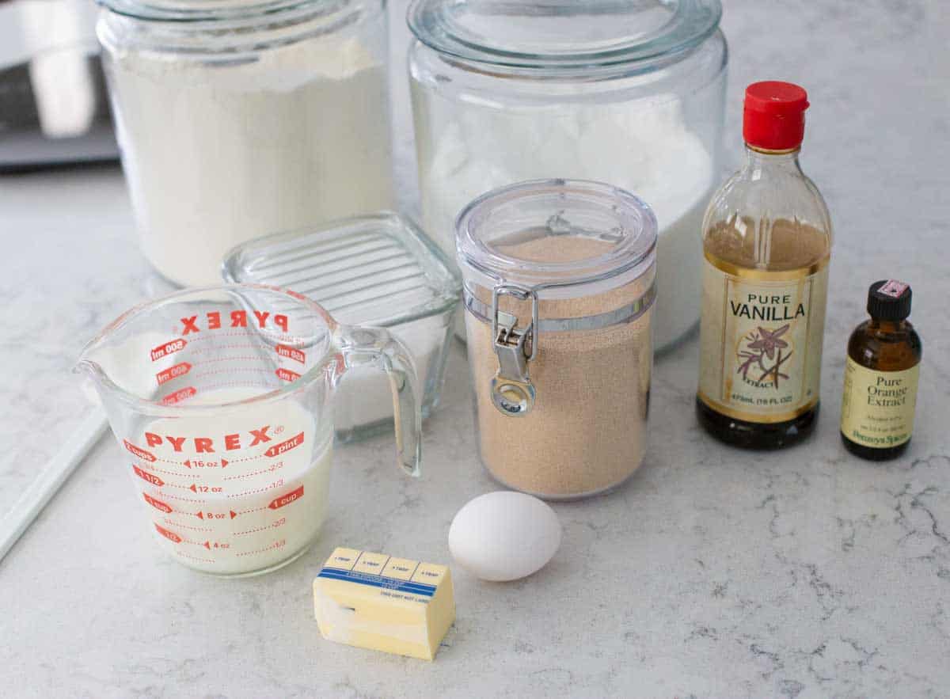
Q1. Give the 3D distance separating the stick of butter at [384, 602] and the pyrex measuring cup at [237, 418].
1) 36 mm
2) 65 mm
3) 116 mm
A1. 3) 116 mm

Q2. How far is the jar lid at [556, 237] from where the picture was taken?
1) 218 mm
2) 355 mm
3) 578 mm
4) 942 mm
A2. 4) 942 mm

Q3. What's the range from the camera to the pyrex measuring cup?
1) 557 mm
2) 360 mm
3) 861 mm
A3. 3) 861 mm

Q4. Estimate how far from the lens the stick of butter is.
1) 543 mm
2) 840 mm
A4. 2) 840 mm

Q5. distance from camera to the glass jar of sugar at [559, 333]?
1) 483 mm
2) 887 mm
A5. 2) 887 mm

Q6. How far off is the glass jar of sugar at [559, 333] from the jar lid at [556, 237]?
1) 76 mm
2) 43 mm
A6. 1) 76 mm

